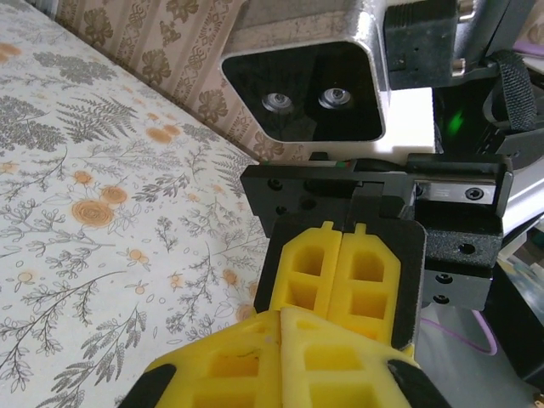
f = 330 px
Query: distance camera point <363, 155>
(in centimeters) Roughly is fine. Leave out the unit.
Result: 14
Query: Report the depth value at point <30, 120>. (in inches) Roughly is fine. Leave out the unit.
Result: 16
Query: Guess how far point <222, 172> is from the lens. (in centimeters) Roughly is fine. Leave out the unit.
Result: 55
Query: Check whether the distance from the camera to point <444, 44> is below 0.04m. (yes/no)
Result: no
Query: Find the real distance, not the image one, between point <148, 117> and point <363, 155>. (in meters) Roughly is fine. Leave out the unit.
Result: 0.50
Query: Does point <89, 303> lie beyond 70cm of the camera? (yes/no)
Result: no
